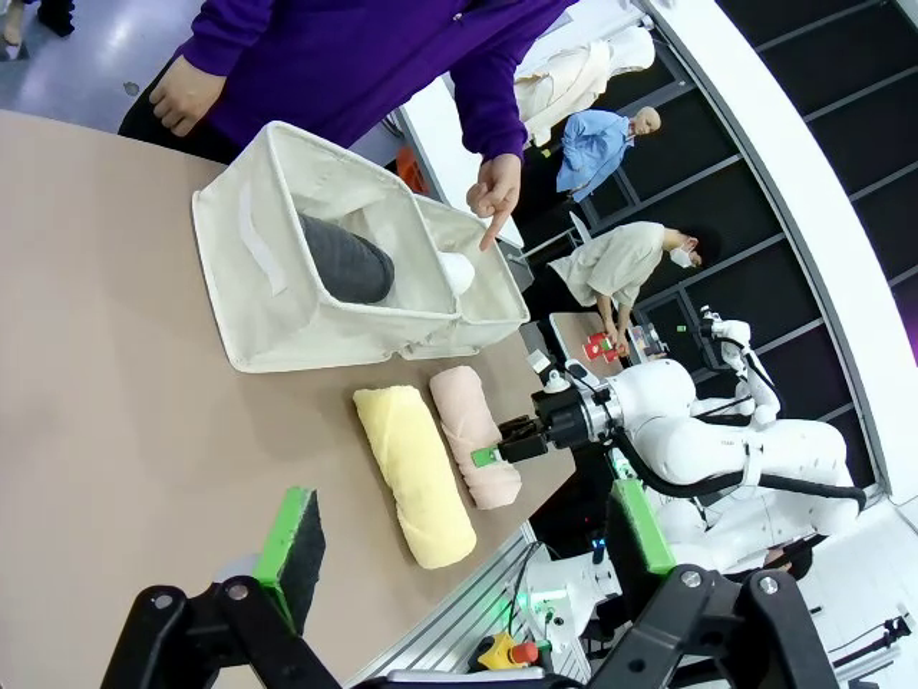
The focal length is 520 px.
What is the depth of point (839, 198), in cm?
295.1
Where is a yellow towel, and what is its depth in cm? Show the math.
Location: (396, 419)
Endpoints: (385, 389), (451, 562)
Size in the image = sqrt((451 - 385)^2 + (562 - 389)^2) = 185 px
Actual size: about 21.0 cm
Depth = focal length * actual size / size in the image = 520 * 21.0 / 185 = 59.0 cm
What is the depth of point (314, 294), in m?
0.43
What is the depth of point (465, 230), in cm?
94.6
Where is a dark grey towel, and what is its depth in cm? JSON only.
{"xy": [355, 269], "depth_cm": 60.5}
